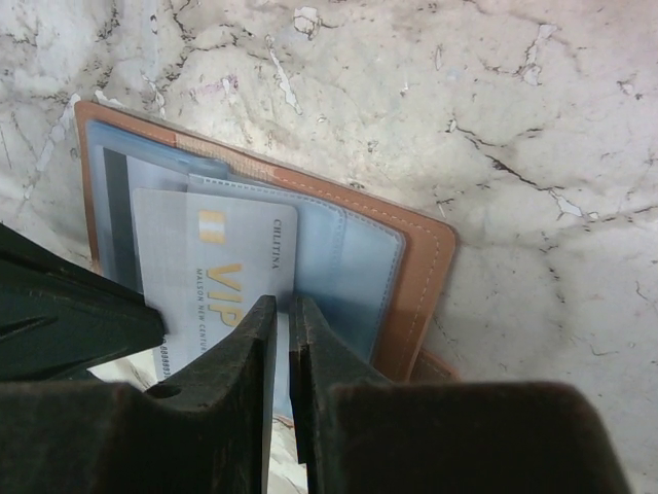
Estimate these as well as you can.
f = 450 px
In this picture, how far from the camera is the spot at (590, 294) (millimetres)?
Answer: 108 mm
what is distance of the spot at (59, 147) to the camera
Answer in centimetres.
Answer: 20.2 cm
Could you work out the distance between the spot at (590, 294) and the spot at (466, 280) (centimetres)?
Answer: 2.9 cm
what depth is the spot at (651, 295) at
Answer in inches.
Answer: 4.0 in
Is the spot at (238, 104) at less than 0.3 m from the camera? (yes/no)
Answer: Yes
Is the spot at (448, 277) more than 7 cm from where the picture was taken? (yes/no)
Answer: Yes
